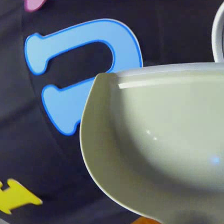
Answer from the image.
[INFO] measured depth of the pale cream plastic dustpan located at (x=195, y=130) (centimetres): 13
[INFO] the surface at (x=192, y=95) depth estimate (centimetres): 13
[INFO] distance from camera to the surface at (x=140, y=148) (centimetres): 14
[INFO] lens-to-surface at (x=205, y=69) distance (centimetres): 13
[INFO] the surface at (x=222, y=97) depth estimate (centimetres): 12
[INFO] the surface at (x=221, y=128) depth (from camera) (centimetres): 12
[INFO] range to the surface at (x=199, y=166) (centimetres): 12
[INFO] lens-to-surface at (x=186, y=137) distance (centimetres): 13
